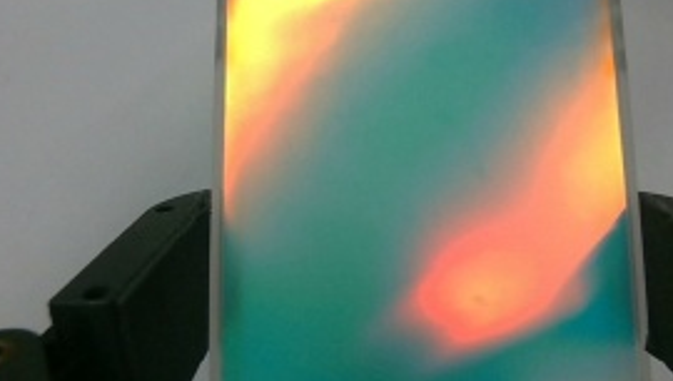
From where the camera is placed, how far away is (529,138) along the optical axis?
79mm

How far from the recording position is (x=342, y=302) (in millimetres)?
77

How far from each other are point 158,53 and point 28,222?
0.08 m

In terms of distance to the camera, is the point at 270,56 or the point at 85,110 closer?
the point at 270,56

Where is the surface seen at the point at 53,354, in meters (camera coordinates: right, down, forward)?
(-0.034, 0.020, 0.068)

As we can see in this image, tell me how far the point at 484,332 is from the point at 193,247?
0.145 feet

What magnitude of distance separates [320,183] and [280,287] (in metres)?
0.02

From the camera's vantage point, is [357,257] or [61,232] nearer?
[357,257]

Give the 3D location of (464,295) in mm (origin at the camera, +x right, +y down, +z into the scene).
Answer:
(18, 15, 76)

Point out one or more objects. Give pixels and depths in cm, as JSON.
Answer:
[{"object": "phone case", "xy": [424, 195], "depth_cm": 7.9}]

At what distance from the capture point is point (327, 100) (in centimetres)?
8.2

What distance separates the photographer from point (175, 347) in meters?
0.08

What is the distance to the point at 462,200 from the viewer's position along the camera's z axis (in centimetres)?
7.9

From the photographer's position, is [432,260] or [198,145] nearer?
[432,260]

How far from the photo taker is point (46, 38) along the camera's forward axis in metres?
0.24

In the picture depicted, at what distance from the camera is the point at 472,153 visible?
0.08m

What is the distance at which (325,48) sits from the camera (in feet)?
0.27

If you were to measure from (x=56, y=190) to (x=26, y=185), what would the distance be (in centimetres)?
1.2
